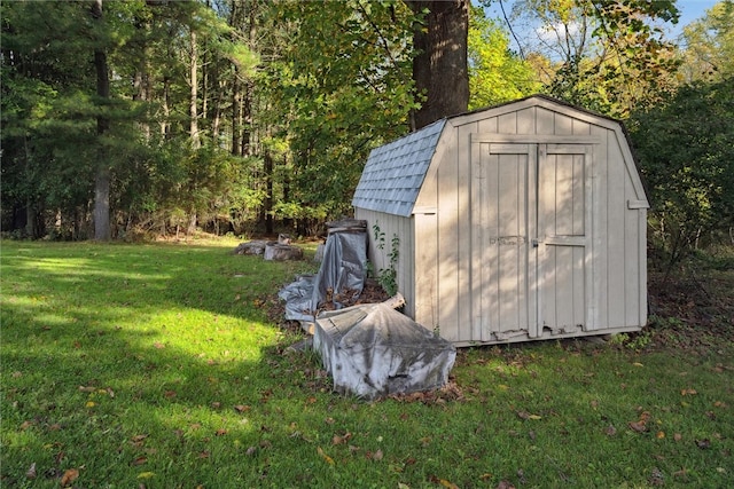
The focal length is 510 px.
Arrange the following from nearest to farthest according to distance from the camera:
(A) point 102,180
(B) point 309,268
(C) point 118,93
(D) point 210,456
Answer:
1. (D) point 210,456
2. (B) point 309,268
3. (A) point 102,180
4. (C) point 118,93

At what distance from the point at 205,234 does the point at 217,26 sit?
857cm

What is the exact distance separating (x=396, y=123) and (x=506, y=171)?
471cm

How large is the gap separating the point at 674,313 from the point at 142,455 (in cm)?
734

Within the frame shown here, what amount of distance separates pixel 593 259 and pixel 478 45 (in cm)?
1531

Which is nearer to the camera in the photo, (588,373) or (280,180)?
(588,373)

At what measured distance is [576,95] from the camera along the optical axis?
9.42 m

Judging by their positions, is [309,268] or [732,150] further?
[309,268]

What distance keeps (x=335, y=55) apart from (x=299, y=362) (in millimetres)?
6687

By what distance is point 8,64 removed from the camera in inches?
742

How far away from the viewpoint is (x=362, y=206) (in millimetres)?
8344

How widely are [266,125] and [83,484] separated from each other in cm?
2227

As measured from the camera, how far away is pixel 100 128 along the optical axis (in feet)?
56.6

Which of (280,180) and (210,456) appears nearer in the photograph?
(210,456)

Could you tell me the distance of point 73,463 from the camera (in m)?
3.22

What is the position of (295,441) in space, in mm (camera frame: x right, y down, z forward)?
(-519, 1428, 3674)

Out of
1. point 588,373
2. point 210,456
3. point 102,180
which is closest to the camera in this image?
point 210,456

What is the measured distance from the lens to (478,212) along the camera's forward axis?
19.3 ft

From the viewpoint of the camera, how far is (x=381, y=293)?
7.04m

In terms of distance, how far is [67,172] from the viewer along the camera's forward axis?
1773cm

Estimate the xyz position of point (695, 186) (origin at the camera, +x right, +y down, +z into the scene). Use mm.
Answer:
(4718, -840, 7285)

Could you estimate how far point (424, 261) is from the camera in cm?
571

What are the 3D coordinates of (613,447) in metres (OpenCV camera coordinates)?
(1.81, 1.50, 3.74)
